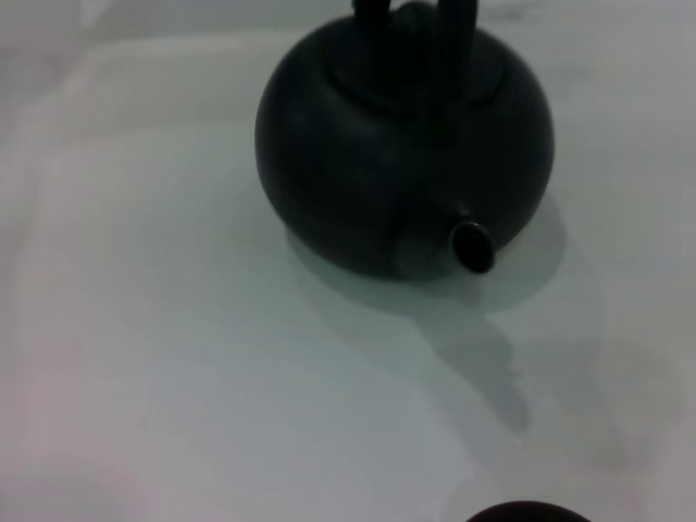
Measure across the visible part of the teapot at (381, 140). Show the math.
Physical size ≈ 12.9 cm
Edges: (255, 140), (552, 140)
Size in pixels = 552 - 255 = 297 px
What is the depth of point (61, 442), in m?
0.254
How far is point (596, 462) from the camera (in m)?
0.260
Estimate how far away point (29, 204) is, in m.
0.334
